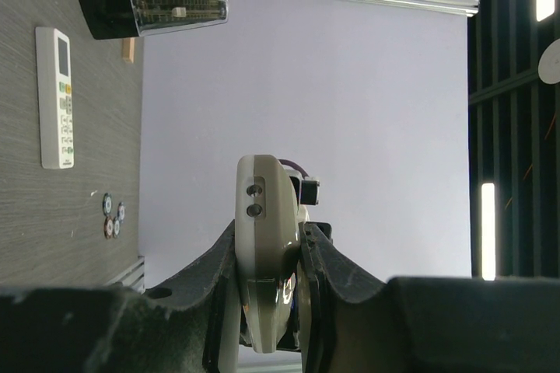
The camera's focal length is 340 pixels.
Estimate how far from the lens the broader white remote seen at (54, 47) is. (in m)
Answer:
about 0.351 m
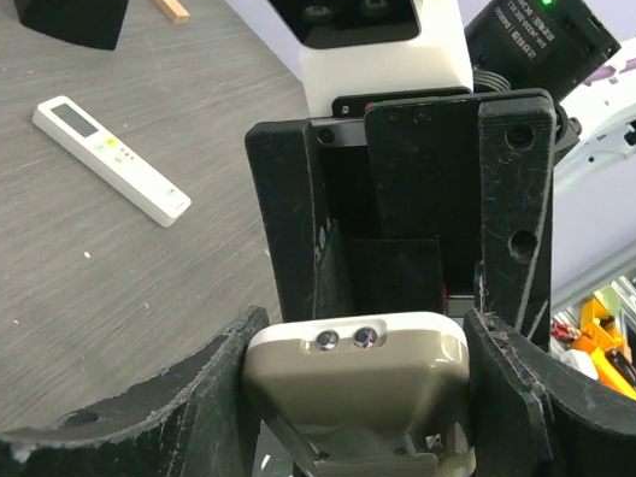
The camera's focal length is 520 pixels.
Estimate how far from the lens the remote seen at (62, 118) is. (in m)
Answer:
about 0.461 m
